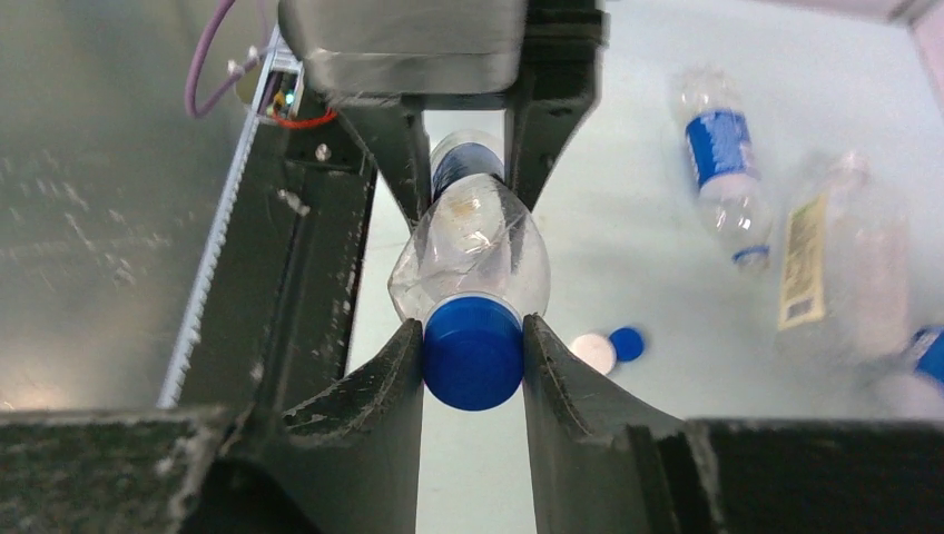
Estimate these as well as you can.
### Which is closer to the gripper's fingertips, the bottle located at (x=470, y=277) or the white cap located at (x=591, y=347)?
Closer one's the bottle.

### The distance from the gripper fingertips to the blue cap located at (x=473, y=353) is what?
1.9 cm, roughly.

